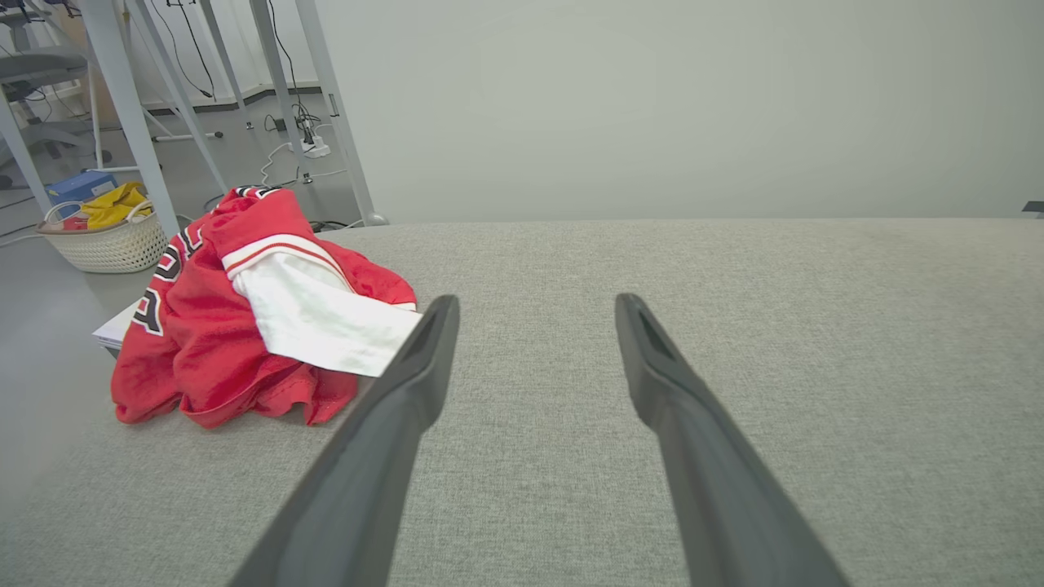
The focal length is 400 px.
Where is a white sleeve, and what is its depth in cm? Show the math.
Pixel: (319, 321)
Endpoints: (300, 360), (333, 286)
Size in pixels = √((333 − 300)² + (360 − 286)²) = 81 px
Physical size ≈ 4.7 cm
Depth = focal length × physical size / size in pixels = 400 × 4.7 / 81 = 23.2 cm
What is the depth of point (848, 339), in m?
0.278
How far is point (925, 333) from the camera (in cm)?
27.7
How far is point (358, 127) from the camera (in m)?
0.643
